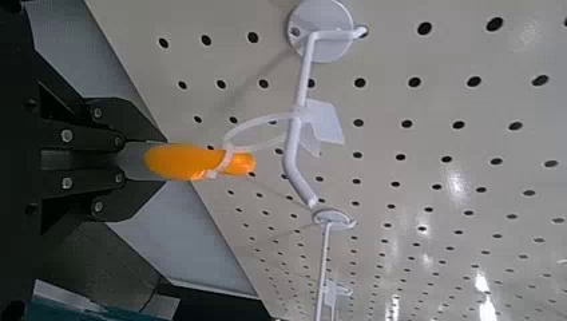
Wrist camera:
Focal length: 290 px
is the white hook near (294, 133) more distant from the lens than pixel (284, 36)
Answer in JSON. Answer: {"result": false}
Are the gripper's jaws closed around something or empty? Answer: The jaws are closed around the end of an object.
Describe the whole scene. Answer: A black gripper reaches in from the left, holding an orange item with a pale loop attached to it. Beside it is a light-coloured pegboard full of round holes, with white metal hooks mounted on it. Bright reflections show on the board's surface.
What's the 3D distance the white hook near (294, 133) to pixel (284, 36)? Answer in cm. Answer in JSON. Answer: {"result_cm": 7.8}
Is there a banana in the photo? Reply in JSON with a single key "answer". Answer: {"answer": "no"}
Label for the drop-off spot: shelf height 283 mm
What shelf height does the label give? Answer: 283 mm
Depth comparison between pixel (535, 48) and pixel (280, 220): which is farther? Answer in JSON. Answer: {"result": "pixel (280, 220)"}
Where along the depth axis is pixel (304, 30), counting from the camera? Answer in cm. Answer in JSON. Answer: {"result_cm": 14.5}
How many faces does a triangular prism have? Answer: Five faces
